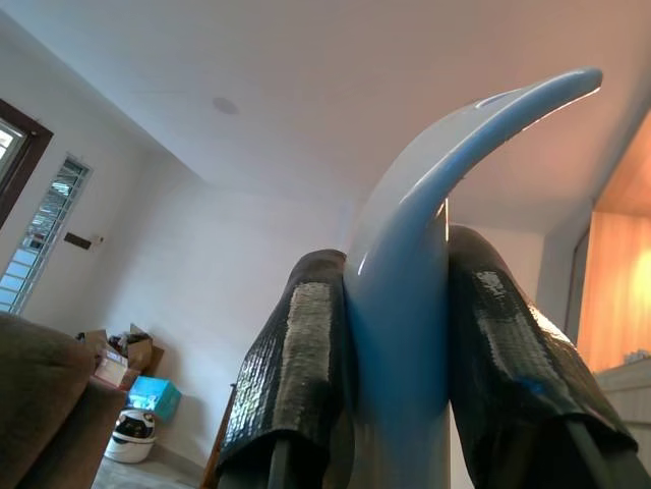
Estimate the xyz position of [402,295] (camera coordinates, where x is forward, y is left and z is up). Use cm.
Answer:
(7.1, -1.3, -1.0)

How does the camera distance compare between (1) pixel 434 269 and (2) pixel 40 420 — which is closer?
(1) pixel 434 269

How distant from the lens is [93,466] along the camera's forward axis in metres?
0.909

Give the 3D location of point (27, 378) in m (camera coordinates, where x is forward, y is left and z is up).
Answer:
(0.809, 0.586, -0.274)

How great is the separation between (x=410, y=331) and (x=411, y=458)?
2.9 cm

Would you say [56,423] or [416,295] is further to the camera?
[56,423]

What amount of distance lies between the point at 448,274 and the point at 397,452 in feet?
0.127

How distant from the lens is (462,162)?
69 mm

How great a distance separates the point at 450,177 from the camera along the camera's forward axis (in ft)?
0.229

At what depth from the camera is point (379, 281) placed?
7.2cm

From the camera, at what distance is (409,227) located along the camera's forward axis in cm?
7.1

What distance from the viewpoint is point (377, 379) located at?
0.077 metres

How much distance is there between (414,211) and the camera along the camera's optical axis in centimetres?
7.0

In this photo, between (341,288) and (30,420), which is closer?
(341,288)

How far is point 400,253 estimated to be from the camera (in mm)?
71

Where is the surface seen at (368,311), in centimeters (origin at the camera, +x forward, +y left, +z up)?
(7.3, -0.8, -1.3)

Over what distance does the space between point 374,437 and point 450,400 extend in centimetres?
1.8

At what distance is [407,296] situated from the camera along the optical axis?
0.232ft

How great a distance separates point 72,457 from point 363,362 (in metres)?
1.057

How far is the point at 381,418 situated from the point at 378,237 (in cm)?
3.6
